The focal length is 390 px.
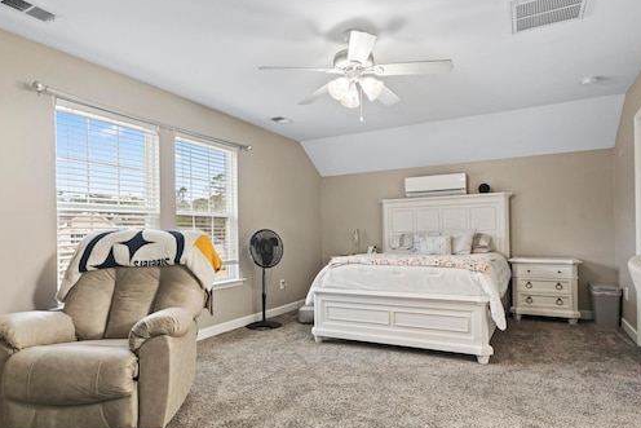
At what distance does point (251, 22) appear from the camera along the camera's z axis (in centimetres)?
266

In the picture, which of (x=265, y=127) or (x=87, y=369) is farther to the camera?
(x=265, y=127)

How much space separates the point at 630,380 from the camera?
104 inches

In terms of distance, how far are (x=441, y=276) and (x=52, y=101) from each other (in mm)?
3340

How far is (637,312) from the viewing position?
3.48m

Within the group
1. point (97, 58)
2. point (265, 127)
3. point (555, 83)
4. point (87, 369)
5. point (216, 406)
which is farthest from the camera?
point (265, 127)

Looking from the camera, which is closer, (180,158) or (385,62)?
(385,62)

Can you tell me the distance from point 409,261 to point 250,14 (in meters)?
2.38

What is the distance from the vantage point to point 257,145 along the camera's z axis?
5045 millimetres

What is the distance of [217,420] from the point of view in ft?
7.24

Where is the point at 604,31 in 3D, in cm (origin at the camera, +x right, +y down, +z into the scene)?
(198, -127, 281)

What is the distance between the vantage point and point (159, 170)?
3.79 metres

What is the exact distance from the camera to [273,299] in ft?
16.7

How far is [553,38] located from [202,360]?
12.2 feet

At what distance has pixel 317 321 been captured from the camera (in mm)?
3881

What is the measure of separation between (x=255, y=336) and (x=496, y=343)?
2414mm

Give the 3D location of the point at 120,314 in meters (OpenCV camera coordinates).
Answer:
(-1.33, 0.67, 2.60)

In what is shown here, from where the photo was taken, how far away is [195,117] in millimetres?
4199

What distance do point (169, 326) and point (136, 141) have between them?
2.20 metres

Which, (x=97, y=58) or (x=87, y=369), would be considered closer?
(x=87, y=369)

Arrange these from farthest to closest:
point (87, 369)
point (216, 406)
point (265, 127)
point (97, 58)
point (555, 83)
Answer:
point (265, 127), point (555, 83), point (97, 58), point (216, 406), point (87, 369)

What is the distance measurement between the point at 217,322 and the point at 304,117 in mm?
2540

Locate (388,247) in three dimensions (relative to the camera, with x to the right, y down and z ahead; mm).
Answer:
(1000, 502, 5773)
